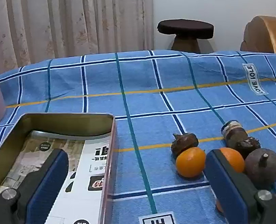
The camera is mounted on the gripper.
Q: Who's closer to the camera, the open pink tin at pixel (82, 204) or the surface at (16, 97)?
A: The open pink tin at pixel (82, 204)
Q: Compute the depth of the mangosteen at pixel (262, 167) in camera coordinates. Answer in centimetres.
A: 20 centimetres
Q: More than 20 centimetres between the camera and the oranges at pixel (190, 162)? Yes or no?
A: Yes
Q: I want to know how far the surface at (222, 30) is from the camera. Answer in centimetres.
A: 237 centimetres
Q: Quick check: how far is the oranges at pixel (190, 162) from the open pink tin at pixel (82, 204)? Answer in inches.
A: 5 inches
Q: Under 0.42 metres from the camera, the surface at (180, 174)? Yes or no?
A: Yes
